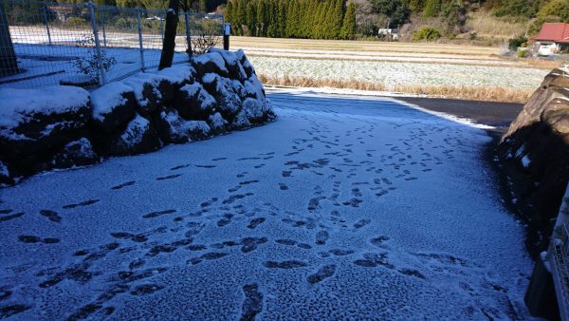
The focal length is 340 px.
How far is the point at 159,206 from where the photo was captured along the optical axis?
299 centimetres

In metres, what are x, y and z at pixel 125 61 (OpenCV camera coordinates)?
(-2.88, -1.80, 6.22)

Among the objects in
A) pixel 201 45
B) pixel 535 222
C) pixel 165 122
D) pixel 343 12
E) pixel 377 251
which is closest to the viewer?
pixel 377 251

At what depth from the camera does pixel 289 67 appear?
19.2m

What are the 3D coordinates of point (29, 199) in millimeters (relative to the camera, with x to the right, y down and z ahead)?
(-2138, 330, 2881)

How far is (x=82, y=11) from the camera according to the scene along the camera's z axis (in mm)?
4715

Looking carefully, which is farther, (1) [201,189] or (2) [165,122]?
(2) [165,122]

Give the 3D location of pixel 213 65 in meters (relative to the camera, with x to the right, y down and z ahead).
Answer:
(-1.24, -1.68, 6.03)

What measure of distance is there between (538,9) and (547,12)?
384 centimetres

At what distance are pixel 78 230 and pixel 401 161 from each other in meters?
4.08

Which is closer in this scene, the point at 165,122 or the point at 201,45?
the point at 165,122

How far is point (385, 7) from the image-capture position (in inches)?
1559

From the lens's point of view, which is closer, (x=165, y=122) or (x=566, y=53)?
(x=165, y=122)

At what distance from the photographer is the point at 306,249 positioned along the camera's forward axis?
8.18 ft

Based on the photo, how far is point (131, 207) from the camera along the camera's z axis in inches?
115

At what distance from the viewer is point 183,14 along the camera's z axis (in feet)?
21.5

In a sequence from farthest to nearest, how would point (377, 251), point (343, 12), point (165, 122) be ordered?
point (343, 12)
point (165, 122)
point (377, 251)

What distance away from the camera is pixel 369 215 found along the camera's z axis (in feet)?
10.3

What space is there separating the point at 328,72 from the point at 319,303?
57.5 ft

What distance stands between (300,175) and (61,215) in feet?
7.88

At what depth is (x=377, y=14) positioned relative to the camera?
40625 mm

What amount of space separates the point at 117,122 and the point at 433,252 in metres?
3.62

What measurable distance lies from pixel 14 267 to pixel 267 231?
1.63 meters
